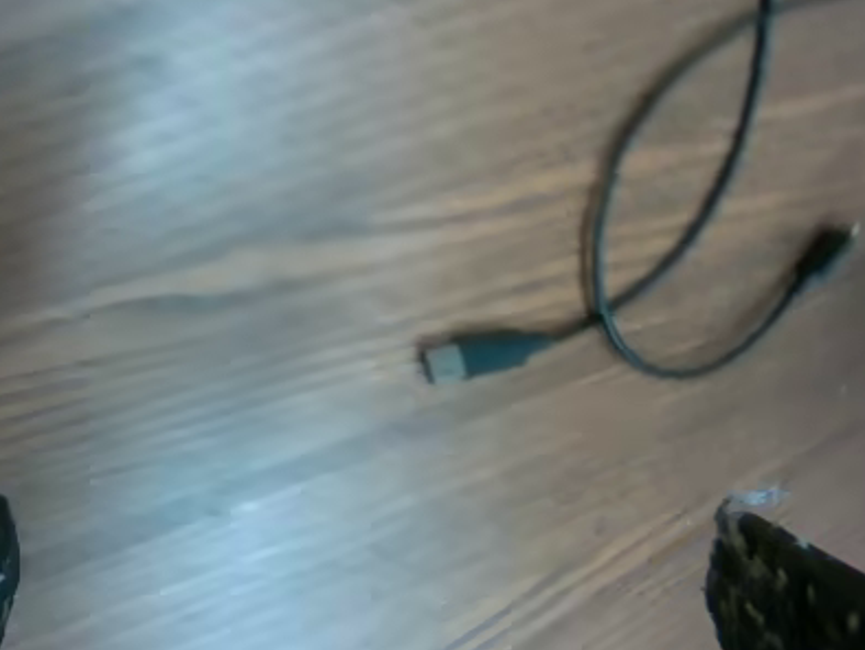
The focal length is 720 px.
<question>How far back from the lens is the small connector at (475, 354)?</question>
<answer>257 mm</answer>
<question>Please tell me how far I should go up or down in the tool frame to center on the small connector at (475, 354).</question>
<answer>62 mm down</answer>
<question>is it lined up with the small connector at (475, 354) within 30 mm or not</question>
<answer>no</answer>
